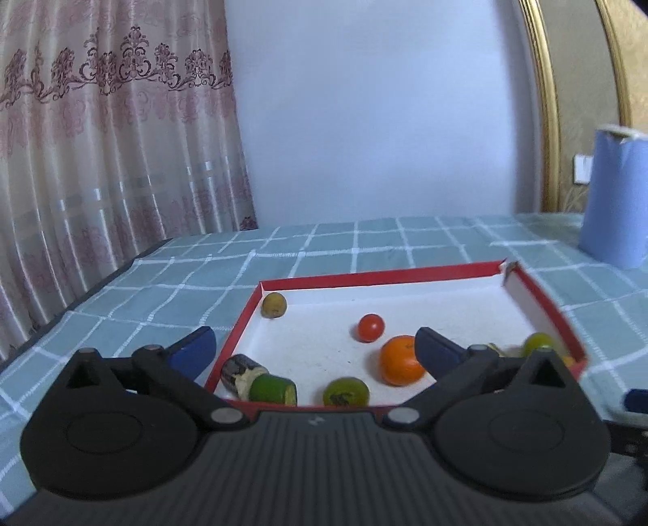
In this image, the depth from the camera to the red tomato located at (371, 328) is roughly eleven inches.
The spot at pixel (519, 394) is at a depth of two inches.
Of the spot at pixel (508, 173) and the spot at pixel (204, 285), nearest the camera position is the spot at pixel (204, 285).
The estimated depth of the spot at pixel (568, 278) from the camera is thirteen inches.
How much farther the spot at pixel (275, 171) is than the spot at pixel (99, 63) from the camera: twenty-five inches.
